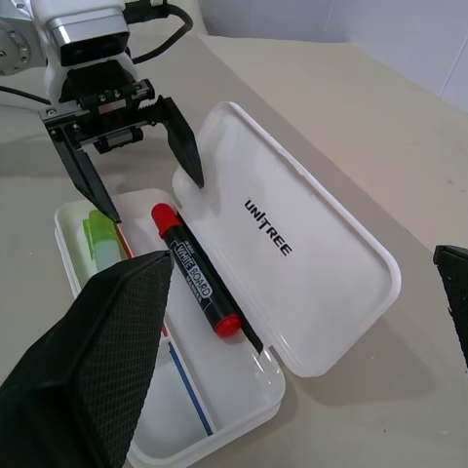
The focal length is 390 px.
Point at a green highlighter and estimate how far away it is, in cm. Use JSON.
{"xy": [102, 241], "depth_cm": 26.4}
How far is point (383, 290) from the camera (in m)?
0.189
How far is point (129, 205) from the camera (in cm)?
31.3
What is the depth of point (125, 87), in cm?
25.8
